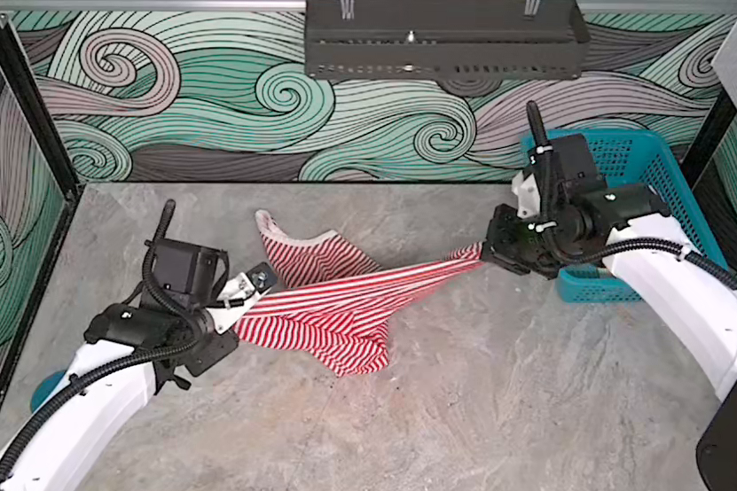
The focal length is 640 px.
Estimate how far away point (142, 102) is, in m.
1.124
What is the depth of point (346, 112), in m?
1.159
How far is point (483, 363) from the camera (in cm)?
99.7
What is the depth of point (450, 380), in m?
0.976
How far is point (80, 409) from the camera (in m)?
0.502
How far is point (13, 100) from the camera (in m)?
1.082
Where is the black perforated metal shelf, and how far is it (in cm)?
(531, 35), 97.0 cm
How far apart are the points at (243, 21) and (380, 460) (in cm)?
69.5
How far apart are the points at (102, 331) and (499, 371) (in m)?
0.618
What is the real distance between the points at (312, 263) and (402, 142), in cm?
30.0
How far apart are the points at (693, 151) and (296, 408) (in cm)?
86.1
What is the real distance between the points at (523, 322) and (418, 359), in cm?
18.5
